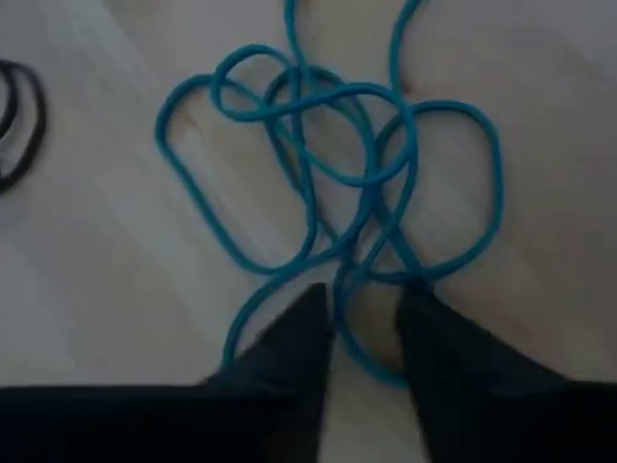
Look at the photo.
Question: Say how far the spot at (387,364) is from the spot at (481,102). (in cm)
Answer: 6.9

Question: Checking: how far is the spot at (392,444) from my camera right now? (in cm)
Answer: 10.3

Question: Please report the distance between the lens and the spot at (99,57). (in cm)
Answer: 14.6

Question: How much distance separates the camera from the spot at (481,102)? (in cm)
Answer: 10.1

Question: The spot at (453,70) is how far from the spot at (99,57)? (in cm)
Answer: 11.9

Question: Estimate the camera's range to the spot at (387,364). (in cm)
Answer: 10.4

Question: I want to know how far the spot at (507,35) is from the spot at (392,444). (in cm)
Answer: 10.5

Question: Quick one: depth of the spot at (507,35)? (in cm)
Answer: 10.0

